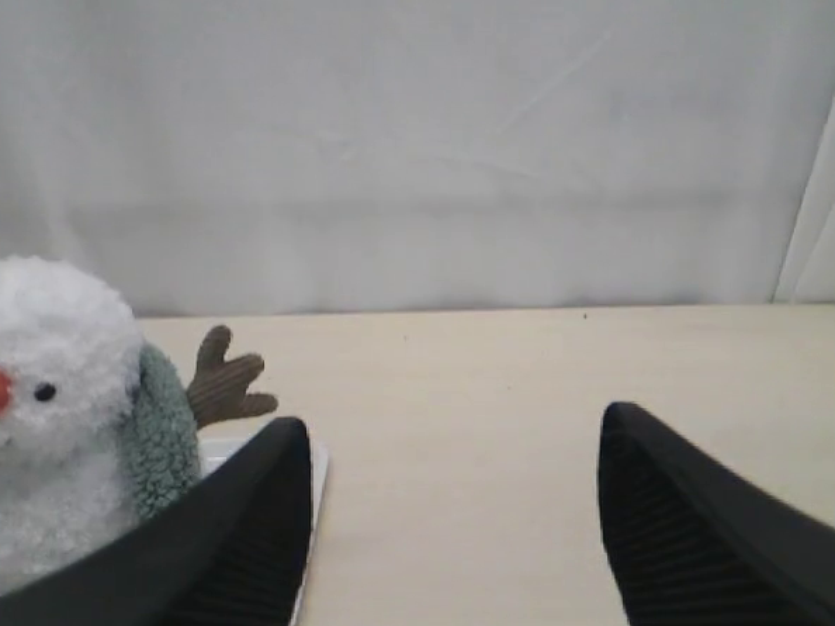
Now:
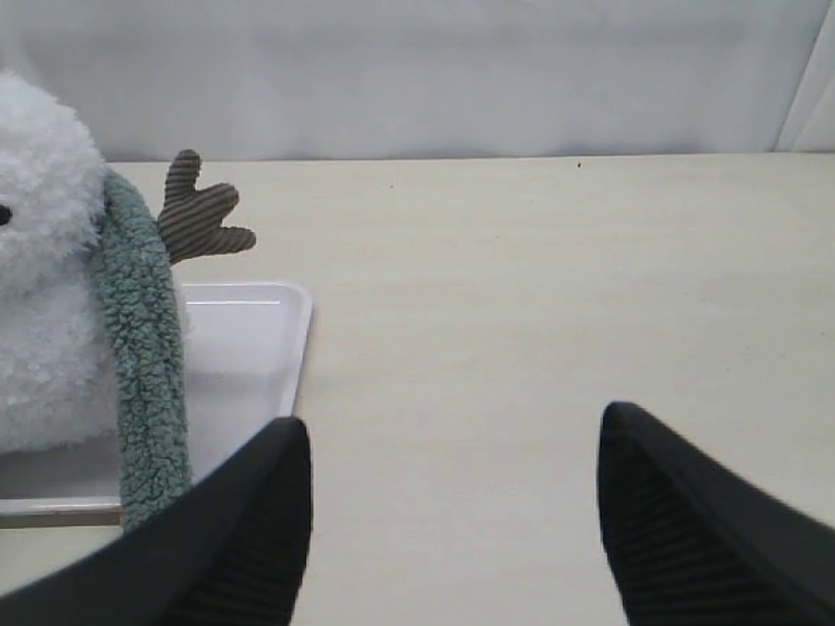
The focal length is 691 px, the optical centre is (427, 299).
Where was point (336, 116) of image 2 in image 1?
[354, 273]
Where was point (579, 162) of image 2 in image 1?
[585, 313]
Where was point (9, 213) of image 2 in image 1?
[53, 390]
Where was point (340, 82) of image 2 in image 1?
[359, 243]
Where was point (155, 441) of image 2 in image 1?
hidden
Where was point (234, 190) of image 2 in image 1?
[260, 360]
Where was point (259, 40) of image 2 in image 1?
[285, 208]
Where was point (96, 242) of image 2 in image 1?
[129, 412]
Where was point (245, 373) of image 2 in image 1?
hidden
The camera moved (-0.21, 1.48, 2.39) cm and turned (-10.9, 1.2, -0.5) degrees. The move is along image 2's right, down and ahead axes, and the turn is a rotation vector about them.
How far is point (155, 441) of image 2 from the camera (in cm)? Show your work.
Match in image 1: hidden, so can't triangulate
Estimated depth ≈ 31.0 cm
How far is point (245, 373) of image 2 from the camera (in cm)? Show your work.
Match in image 1: hidden, so can't triangulate
Estimated depth ≈ 42.4 cm
